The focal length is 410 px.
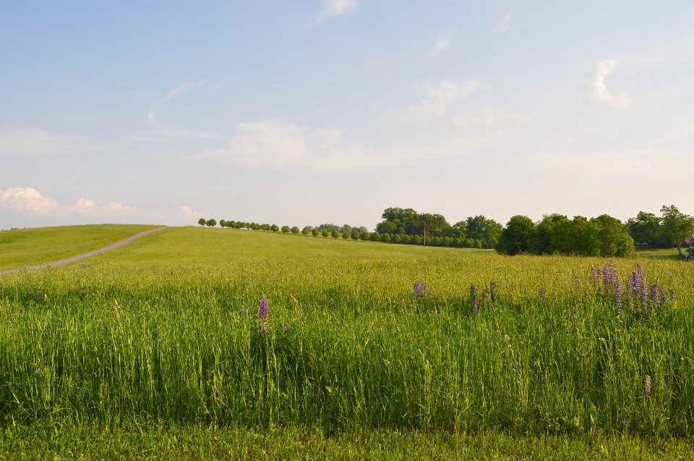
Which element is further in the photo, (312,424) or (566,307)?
(566,307)

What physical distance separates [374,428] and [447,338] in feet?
5.36

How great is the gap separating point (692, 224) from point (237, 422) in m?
61.2

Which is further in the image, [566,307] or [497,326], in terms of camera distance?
[566,307]

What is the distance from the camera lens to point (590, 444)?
4082mm

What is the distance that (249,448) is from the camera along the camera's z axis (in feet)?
13.0

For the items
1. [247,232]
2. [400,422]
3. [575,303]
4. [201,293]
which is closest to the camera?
[400,422]

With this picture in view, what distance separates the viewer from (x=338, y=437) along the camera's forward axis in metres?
4.13

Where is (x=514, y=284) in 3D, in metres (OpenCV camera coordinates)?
(4.22, 1.37, 10.30)

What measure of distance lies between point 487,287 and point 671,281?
425cm

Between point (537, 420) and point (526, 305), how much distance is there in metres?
4.26

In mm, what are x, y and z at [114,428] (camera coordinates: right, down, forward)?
(-2466, 2094, 4336)

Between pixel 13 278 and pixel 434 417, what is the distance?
17.3m

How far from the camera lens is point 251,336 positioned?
5.66 metres

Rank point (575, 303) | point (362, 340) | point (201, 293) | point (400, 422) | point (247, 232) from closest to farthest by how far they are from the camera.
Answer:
point (400, 422) → point (362, 340) → point (575, 303) → point (201, 293) → point (247, 232)

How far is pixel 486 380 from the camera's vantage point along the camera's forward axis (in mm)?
4879

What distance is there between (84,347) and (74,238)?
65256 mm

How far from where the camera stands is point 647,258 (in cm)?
2316

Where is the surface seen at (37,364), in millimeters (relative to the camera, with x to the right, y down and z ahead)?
(-3867, 1673, 5113)

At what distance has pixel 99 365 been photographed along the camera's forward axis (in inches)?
205

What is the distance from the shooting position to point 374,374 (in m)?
4.99

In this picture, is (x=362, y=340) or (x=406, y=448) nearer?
(x=406, y=448)

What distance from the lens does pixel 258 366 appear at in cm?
522
